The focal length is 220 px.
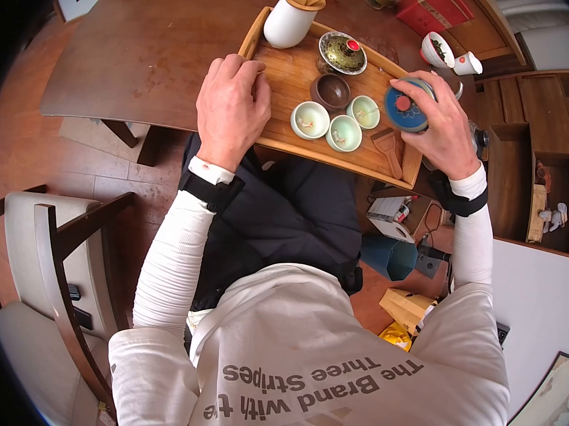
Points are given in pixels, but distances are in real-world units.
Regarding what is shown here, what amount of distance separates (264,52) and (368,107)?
0.201 meters

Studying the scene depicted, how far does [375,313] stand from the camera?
126.9cm

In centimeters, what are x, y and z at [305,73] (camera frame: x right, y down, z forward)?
(2.9, -23.1, 30.8)

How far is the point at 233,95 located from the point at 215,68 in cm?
5.8

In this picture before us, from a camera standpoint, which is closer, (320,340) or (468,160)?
(468,160)

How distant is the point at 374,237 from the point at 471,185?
0.870 m

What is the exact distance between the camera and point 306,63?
30.7 centimetres

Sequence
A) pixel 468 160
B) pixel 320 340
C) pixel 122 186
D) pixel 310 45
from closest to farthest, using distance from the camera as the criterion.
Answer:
pixel 468 160, pixel 320 340, pixel 310 45, pixel 122 186

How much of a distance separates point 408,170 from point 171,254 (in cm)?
41.5

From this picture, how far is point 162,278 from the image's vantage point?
0.221m

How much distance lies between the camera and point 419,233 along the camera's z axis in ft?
4.354

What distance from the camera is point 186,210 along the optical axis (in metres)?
0.224

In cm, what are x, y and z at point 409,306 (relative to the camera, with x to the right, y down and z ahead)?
(75.8, 58.6, 109.8)

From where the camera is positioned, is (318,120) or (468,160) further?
(318,120)

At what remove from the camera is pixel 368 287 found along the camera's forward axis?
4.182 feet

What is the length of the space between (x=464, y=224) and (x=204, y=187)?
0.370 metres

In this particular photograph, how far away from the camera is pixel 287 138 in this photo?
31.6 cm

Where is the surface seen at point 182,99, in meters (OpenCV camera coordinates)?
(-0.155, -0.166, 0.267)

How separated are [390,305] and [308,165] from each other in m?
1.145

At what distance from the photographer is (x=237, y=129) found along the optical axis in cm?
22.4

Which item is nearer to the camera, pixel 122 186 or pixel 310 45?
pixel 310 45

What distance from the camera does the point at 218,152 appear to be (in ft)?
0.764

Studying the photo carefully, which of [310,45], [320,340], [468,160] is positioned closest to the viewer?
[468,160]
